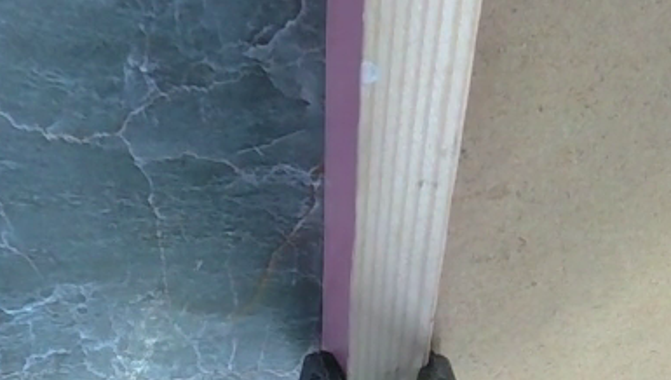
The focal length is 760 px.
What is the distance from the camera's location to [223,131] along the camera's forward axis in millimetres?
120

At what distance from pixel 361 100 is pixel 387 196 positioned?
1.7cm

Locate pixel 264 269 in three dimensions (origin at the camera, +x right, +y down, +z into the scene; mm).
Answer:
(-13, 15, 137)

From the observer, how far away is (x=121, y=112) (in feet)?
0.374

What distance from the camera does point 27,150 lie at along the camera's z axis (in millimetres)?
114

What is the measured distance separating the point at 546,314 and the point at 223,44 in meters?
0.091

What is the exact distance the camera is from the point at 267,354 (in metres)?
0.149

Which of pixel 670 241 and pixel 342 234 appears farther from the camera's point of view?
pixel 670 241

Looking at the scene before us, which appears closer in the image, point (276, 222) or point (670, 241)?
point (276, 222)

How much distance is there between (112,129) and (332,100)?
0.107 feet

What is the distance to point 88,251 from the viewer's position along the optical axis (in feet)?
0.414

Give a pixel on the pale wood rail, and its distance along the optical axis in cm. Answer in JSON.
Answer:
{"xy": [419, 115], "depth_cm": 11.1}

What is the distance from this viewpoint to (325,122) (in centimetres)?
12.3

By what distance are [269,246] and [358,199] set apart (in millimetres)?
25

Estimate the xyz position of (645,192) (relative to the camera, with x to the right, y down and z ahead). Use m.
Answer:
(0.061, 0.000, 0.145)

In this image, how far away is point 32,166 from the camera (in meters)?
0.116

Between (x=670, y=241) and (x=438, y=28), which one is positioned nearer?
(x=438, y=28)

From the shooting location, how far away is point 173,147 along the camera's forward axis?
0.391 feet
